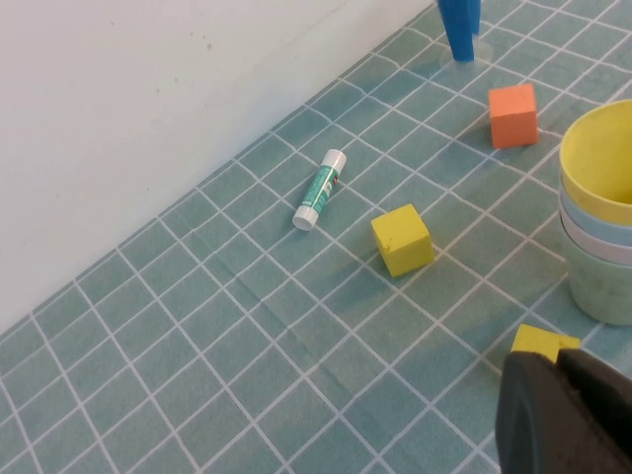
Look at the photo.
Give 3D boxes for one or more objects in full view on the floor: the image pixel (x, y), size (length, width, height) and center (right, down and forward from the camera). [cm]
- yellow cube: [403, 240], [3.7, 3.3, 3.8], [6.7, 0.7, 45.9] cm
- orange cube: [513, 110], [3.6, 3.5, 3.6], [16.6, -10.0, 51.1] cm

